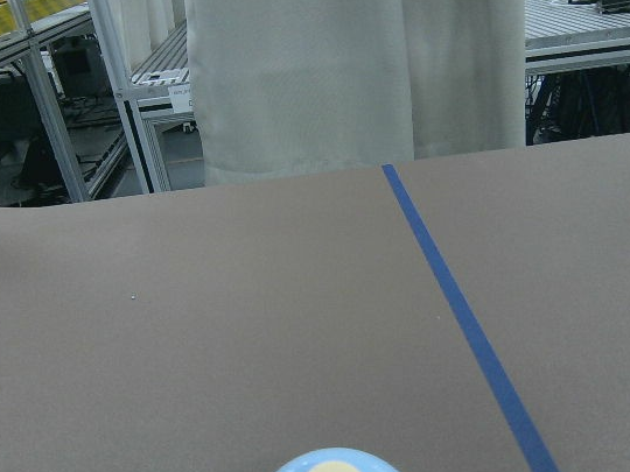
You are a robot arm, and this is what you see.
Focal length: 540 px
For the log: distance between point <218, 30> and point <222, 392>? No need to be exact. Use a full sentence. The 3D distance between point <218, 30> and point <222, 392> comes to 0.82 meters.
For the log: distance between point <559, 446> and point <407, 351>? No need to be exact. Use a full sentence. The 3D distance between point <559, 446> and point <407, 351> comes to 0.08 meters.
For the log: distance between point <214, 166> and point <60, 363>? No need to be exact. Use a full sentence. The 3D distance between point <214, 166> and point <60, 363> comes to 0.80 meters.
How far away from the viewer does point <60, 363> sit? No need to be exact. Use a full sentence. Along the camera's viewing axis, point <60, 363> is 0.31 meters out.
I need to know: is point <218, 30> nearer the camera than point <559, 446> is? no
Could you estimate how far point <214, 166> is from the camera? No need to be exact. Use a full sentence. The distance between the lens and point <214, 166> is 1.08 meters.
0.55 meters — is point <222, 392> closer than that to the camera? yes
